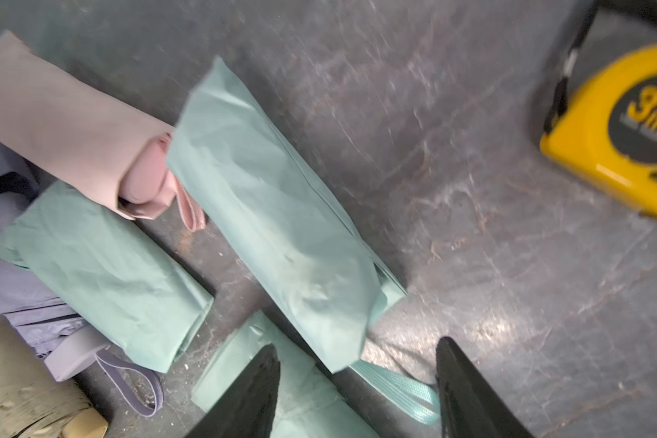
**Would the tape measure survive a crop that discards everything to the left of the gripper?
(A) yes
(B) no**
(A) yes

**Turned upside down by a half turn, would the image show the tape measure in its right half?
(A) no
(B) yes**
(A) no

